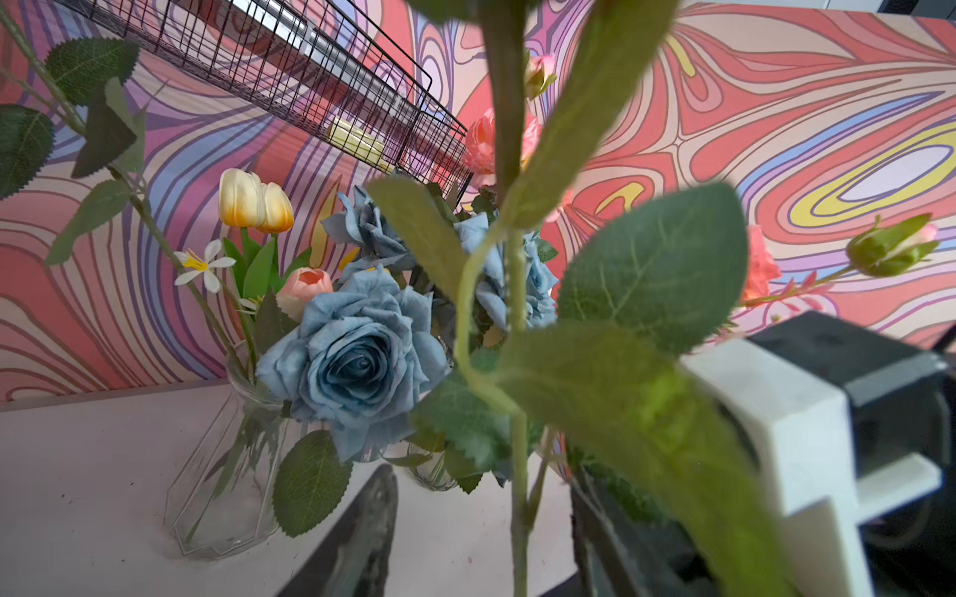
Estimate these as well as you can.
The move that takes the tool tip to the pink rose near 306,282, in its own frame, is 4 inches left, 0 inches up and 5 inches forward.
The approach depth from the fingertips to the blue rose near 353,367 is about 3 inches.
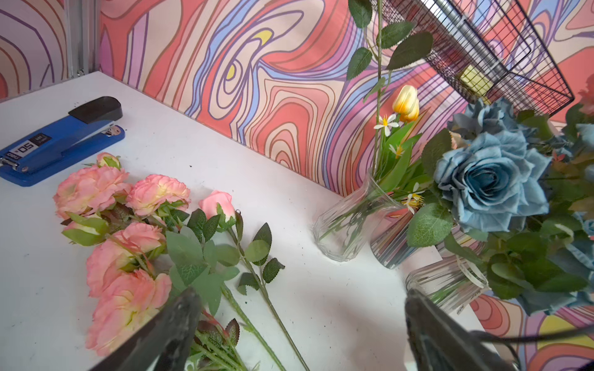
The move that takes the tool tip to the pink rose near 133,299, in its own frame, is 6 inches left, 3 inches down and 2 inches forward.
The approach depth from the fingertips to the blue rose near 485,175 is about 4 inches.
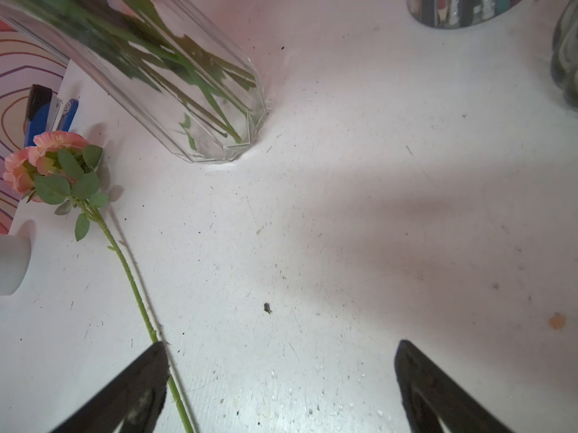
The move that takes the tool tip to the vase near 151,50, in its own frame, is 4 inches left, 4 inches up and 6 inches forward.
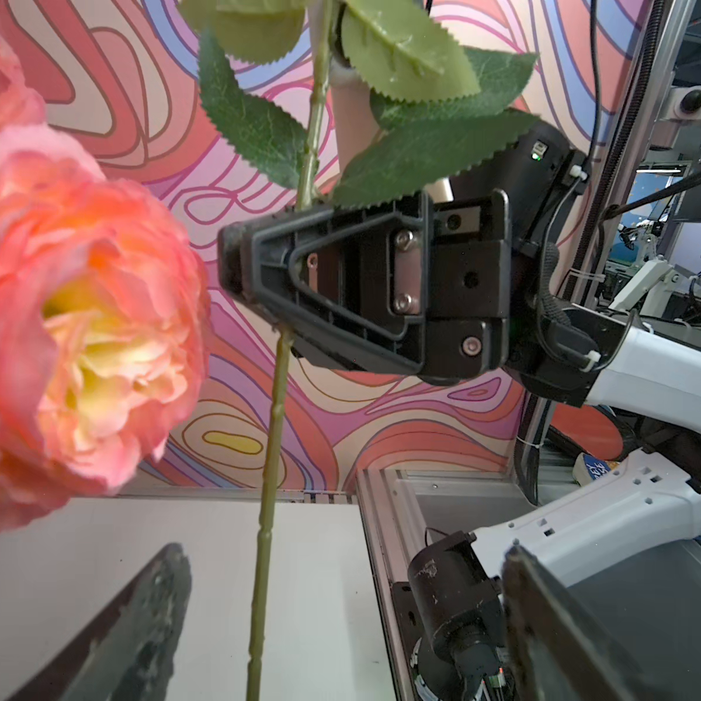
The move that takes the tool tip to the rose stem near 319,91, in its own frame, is 0 inches left, 4 inches up and 4 inches forward.
